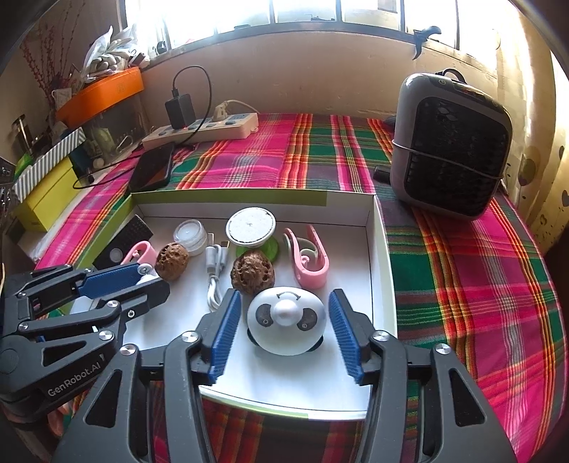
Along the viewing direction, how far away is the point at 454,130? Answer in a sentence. Its depth is about 11.8 centimetres.
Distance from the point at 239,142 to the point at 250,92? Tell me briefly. 20.2 centimetres or so.
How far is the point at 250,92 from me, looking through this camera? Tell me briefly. About 41.6 centimetres from the camera.
